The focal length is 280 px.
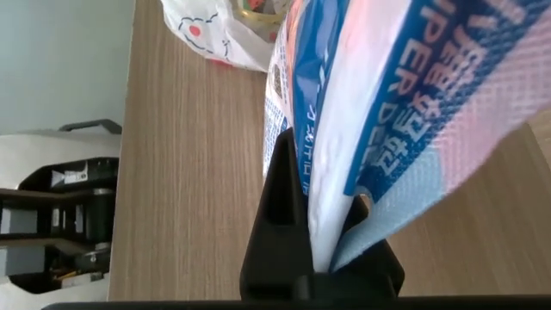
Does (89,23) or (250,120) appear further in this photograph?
(89,23)

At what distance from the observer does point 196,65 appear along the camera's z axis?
0.329m

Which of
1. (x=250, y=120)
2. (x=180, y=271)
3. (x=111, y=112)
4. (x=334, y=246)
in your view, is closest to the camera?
(x=334, y=246)

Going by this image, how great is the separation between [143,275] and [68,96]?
46.33 inches

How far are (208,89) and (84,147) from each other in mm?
690

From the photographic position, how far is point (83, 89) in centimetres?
114.1

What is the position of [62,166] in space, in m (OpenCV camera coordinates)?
(-0.602, 0.039, 0.797)

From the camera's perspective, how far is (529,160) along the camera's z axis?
0.326 meters

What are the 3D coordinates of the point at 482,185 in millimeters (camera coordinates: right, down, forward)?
(231, 36, 311)

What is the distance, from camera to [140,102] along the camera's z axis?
307 mm

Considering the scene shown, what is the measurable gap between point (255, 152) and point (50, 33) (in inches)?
55.57

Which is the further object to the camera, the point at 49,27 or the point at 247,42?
the point at 49,27

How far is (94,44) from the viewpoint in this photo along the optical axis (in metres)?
1.218

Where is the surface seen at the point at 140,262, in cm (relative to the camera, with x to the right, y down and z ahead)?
(-12.0, 9.8, 25.2)

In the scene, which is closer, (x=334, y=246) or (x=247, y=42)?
(x=334, y=246)

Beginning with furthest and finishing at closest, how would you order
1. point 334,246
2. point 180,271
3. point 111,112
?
point 111,112, point 180,271, point 334,246

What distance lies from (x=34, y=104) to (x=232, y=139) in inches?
47.55

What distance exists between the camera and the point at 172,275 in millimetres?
251

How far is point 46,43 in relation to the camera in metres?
1.193

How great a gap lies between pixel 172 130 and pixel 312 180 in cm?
25.8

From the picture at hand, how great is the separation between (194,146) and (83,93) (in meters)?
1.110

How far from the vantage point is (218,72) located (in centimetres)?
32.9

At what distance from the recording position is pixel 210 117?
0.308 metres
